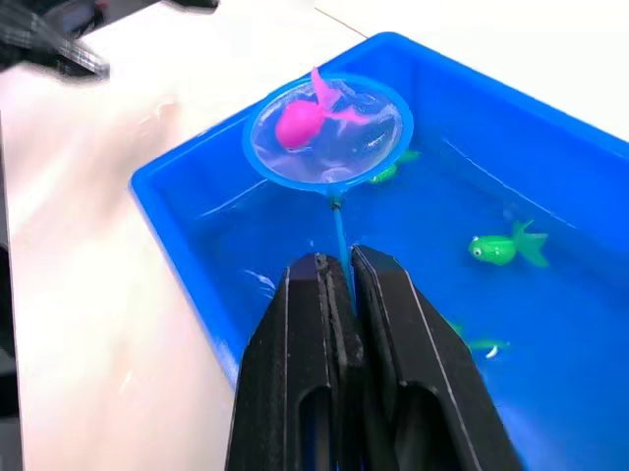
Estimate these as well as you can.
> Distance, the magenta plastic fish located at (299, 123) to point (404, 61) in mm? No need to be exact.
116
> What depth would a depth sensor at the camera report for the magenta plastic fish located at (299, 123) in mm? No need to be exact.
172
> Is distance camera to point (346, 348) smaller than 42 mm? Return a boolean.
false
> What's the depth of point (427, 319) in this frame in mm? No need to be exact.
66
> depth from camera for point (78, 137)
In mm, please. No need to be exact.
404
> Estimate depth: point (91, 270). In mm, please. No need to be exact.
293
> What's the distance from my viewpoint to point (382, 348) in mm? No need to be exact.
62
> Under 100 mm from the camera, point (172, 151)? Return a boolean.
false
